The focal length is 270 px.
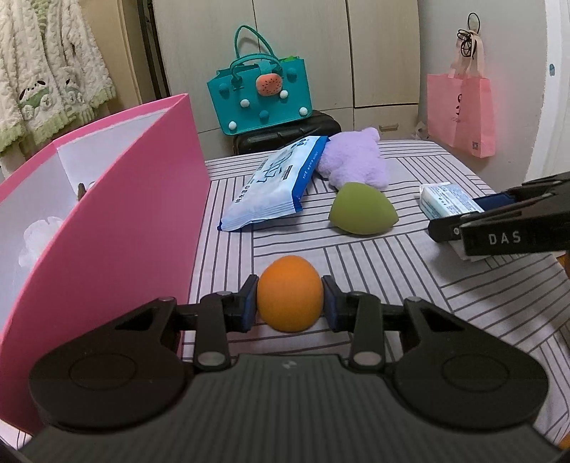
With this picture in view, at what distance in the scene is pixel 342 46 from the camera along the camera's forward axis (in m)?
0.823

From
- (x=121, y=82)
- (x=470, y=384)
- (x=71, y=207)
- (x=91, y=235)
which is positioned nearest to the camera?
(x=470, y=384)

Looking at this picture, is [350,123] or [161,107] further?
[350,123]

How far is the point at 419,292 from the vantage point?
0.155 m

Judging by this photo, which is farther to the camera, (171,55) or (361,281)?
(171,55)

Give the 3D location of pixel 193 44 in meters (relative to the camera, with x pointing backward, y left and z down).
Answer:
(-0.719, 0.319, -0.599)

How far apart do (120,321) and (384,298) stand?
0.479 feet

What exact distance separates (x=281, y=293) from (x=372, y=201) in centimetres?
10.4

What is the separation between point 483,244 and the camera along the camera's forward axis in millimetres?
119

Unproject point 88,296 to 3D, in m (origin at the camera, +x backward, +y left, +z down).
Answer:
(-0.069, 0.068, 0.026)

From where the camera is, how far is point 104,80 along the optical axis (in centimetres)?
68.4

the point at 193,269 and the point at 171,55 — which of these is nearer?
the point at 193,269

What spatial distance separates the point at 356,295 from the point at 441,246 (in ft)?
0.400

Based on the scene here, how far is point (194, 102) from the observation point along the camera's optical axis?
844mm

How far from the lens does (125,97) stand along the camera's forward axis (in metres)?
0.851

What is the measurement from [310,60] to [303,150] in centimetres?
79.2

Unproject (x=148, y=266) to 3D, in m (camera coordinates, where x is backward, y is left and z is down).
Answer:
(-0.120, 0.070, 0.023)

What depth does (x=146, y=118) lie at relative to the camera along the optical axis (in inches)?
9.24

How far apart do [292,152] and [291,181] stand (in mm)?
58

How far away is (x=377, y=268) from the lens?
0.579 feet

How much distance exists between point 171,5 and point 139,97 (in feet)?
1.319

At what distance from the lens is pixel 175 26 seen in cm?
66.2

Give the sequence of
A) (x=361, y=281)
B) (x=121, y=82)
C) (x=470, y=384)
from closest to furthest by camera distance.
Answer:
(x=470, y=384), (x=361, y=281), (x=121, y=82)
